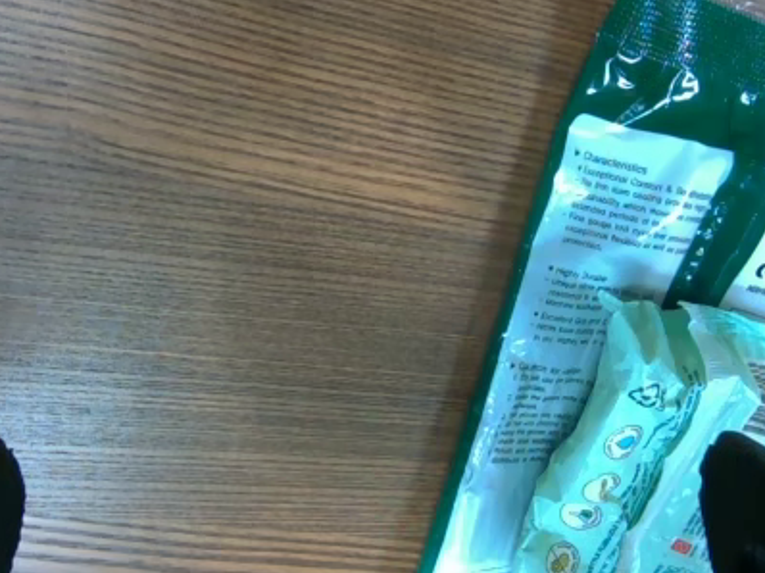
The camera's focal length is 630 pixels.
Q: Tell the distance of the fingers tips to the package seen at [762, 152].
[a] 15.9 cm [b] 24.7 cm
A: a
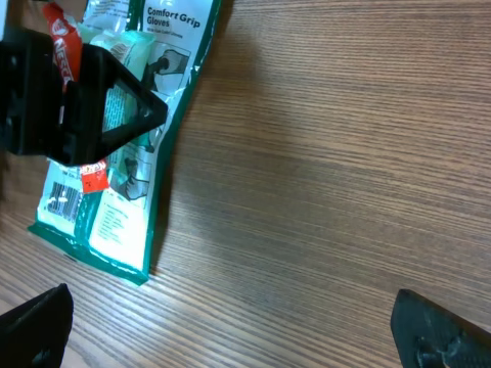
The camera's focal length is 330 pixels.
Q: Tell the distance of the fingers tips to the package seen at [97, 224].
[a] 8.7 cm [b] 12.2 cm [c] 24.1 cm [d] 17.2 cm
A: c
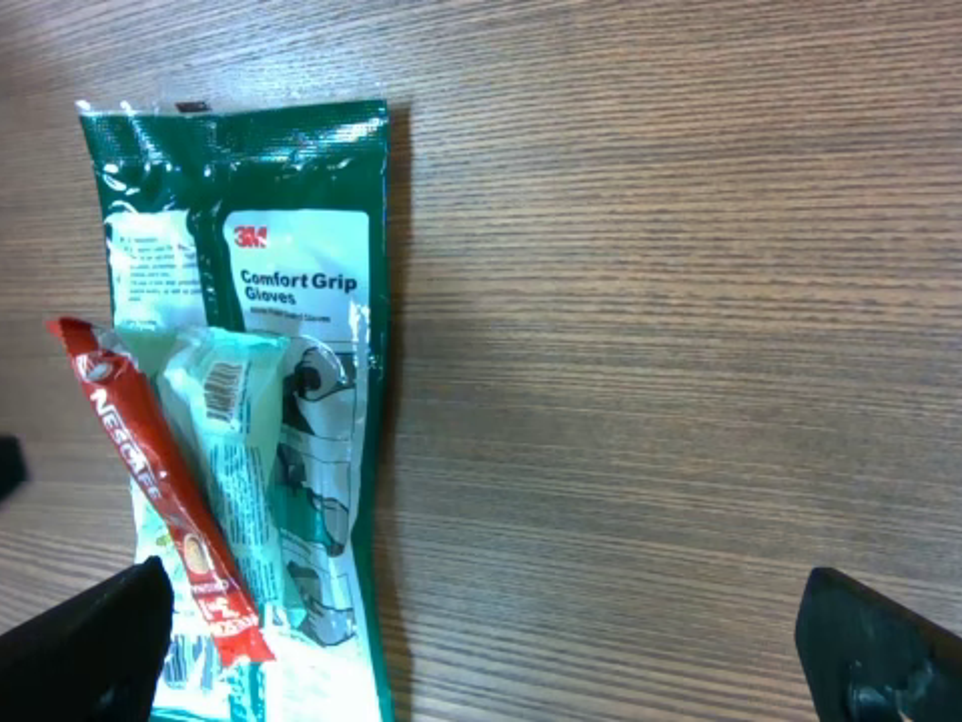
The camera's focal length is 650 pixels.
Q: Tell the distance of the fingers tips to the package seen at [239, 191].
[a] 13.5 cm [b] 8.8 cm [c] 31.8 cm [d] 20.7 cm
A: d
